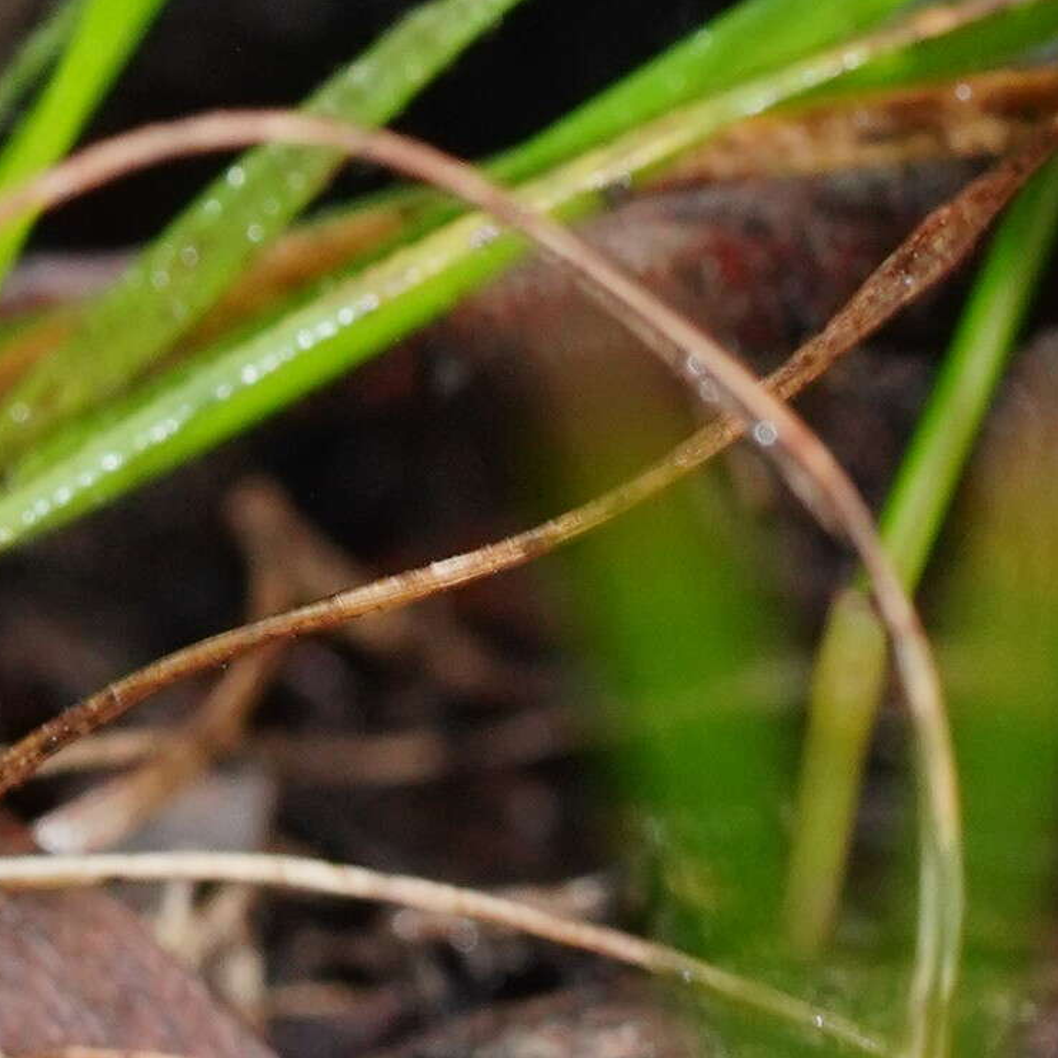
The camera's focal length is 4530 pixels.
Compare the depth of point <242, 793> and the curved dry grass stalk near <700, 381>; which is closer to the camera?
curved dry grass stalk near <700, 381>

Compare the depth of point <1043, 660> and the dry brown grass blade near <446, 908>; which is closer to the camera?
dry brown grass blade near <446, 908>

How far away does point <840, 183> sit from the point where this was shot (centimeters)? Roughly is fine.
10

How far does point <586, 753> lie from the point of view of this shot (centimeters)? Roughly is fine.
11

What's the distance between the curved dry grass stalk near <700, 381> and point <586, 753> (centimeters)? Roughly is fine.
4

